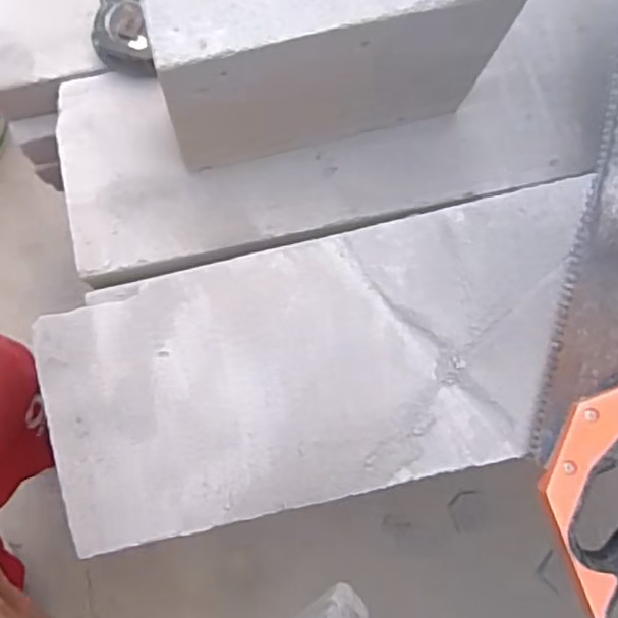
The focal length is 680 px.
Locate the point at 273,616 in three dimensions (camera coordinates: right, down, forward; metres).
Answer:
(-0.066, 0.524, 1.225)

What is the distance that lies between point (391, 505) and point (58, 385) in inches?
34.87

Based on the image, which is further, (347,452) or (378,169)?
(378,169)

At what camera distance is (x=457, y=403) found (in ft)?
1.79

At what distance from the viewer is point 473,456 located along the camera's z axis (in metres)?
0.55

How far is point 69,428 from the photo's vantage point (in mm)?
529

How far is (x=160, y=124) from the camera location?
628mm

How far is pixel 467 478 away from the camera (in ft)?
4.13

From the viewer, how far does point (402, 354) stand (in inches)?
21.35

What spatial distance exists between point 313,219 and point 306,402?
0.18 m

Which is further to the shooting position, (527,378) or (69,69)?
(69,69)

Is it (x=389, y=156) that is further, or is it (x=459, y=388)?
(x=389, y=156)

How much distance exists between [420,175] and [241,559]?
3.002ft

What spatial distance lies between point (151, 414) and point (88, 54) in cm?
36.5

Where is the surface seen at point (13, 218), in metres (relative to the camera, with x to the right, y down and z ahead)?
(-0.589, -0.180, 1.299)

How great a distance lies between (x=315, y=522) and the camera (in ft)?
4.33

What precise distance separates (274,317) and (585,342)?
23.7 centimetres

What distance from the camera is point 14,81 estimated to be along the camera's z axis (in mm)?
626

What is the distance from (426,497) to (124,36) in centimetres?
97.2

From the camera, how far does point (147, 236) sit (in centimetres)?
61.1

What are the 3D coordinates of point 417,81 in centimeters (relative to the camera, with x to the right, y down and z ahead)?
(8.8, -18.5, 55.0)
